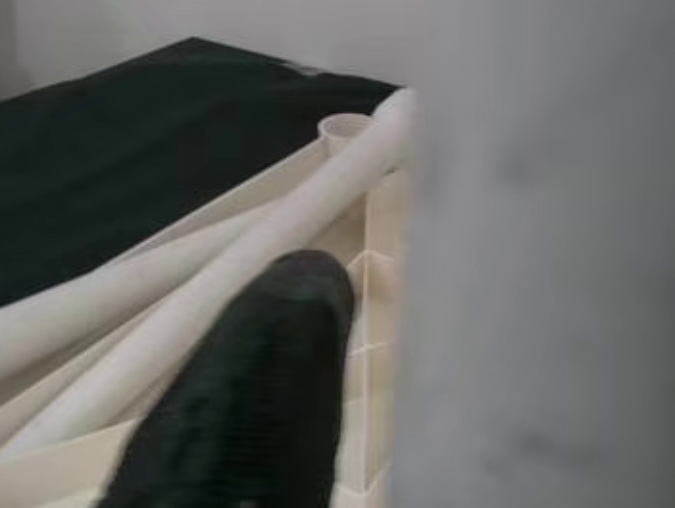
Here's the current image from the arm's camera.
the spot at pixel (220, 66) z-depth ... 751 millimetres
the spot at pixel (85, 318) z-depth ... 434 millimetres
the spot at pixel (95, 306) z-depth ... 438 millimetres
the spot at pixel (131, 197) z-depth ... 555 millimetres
the spot at pixel (270, 349) z-depth ... 76 millimetres
the spot at pixel (350, 152) z-depth ... 482 millimetres
